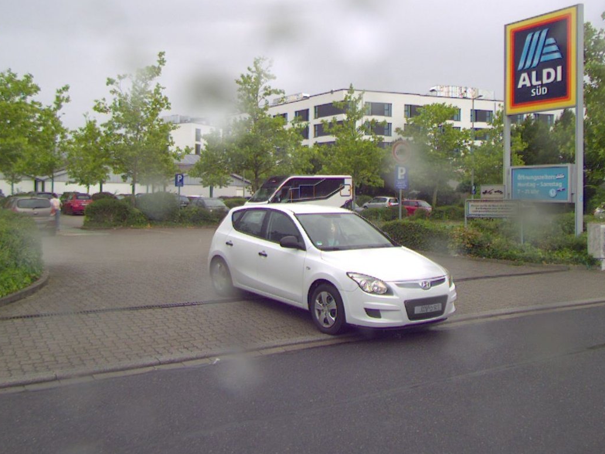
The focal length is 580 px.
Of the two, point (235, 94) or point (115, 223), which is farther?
point (235, 94)

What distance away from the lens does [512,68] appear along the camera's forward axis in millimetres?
16105

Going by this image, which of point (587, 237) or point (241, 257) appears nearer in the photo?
point (241, 257)

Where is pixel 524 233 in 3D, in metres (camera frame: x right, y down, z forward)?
(5.64, 0.13, 15.15)

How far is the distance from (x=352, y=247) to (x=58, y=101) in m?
40.0

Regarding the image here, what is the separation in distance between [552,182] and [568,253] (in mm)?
2437

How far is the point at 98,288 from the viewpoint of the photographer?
28.7 feet

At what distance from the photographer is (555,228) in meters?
14.9

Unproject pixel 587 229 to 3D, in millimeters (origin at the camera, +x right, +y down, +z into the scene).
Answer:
(6509, 37, 13672)

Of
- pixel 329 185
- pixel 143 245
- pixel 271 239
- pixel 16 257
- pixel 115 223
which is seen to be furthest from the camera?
pixel 329 185

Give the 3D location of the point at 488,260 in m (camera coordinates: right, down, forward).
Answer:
(4.19, 0.72, 13.47)

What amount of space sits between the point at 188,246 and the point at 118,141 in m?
13.4

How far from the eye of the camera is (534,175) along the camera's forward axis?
15835 mm

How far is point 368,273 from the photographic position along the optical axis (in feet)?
22.4

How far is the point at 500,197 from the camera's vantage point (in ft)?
48.6

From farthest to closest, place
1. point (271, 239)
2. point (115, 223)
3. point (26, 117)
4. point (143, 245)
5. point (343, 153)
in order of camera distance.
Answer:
point (343, 153)
point (115, 223)
point (26, 117)
point (143, 245)
point (271, 239)

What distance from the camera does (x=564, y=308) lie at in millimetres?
8619

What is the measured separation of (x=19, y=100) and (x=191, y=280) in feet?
58.8

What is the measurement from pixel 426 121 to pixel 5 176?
47.8m

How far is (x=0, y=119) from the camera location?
23778mm

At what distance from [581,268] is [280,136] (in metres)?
21.4

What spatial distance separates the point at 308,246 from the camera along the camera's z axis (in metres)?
7.44

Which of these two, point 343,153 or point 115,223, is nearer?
point 115,223
